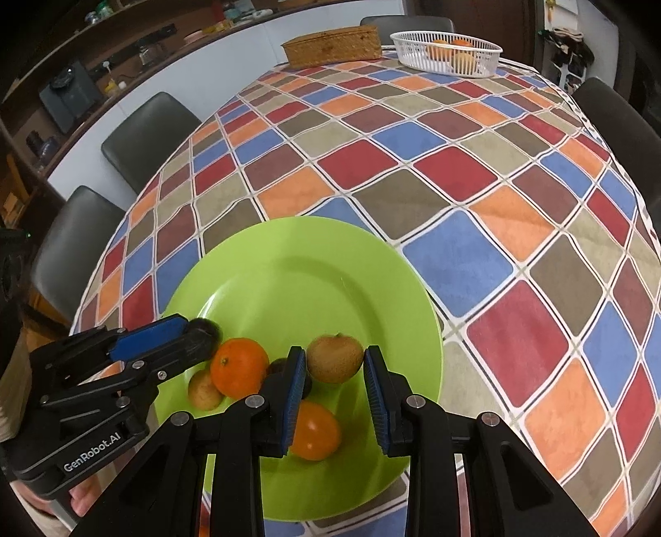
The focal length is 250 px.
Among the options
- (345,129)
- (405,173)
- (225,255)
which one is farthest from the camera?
(345,129)

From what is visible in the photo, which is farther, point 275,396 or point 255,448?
point 275,396

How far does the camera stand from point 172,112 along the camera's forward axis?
0.667 m

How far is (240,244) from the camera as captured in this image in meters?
0.203

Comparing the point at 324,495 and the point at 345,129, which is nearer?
the point at 324,495

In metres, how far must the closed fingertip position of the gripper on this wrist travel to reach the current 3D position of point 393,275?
0.064

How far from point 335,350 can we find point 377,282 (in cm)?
6.3

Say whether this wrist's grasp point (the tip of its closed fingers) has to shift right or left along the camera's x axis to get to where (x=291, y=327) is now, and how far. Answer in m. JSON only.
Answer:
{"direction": "left", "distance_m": 0.031}

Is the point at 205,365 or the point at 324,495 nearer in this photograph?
the point at 324,495

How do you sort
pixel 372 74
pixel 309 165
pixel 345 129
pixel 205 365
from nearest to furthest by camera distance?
1. pixel 205 365
2. pixel 309 165
3. pixel 345 129
4. pixel 372 74

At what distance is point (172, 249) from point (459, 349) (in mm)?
307

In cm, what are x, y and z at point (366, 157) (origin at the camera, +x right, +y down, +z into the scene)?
(3.5, -13.7, 24.9)

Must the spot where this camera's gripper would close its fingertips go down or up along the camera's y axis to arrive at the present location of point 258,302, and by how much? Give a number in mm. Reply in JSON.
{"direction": "up", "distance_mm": 23}

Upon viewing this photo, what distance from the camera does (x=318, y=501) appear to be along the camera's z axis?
0.107 m

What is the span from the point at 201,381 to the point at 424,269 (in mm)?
174

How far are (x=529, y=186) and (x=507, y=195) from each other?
0.123 ft

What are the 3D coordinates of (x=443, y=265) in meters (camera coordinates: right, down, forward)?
(0.080, -0.014, 0.175)

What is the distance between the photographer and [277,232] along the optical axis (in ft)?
0.654

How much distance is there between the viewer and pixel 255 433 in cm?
6.5

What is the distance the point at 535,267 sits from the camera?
0.155 m

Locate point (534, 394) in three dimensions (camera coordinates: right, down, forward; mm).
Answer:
(133, 73, 118)

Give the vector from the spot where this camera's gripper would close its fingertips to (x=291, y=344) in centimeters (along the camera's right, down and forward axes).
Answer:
(-3.0, 0.4, 4.0)

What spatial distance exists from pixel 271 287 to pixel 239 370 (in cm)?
7.3

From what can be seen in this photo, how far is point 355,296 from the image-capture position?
16.9 cm

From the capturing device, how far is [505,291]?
0.507ft

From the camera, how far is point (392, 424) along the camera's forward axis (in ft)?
0.229

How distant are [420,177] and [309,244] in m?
0.129
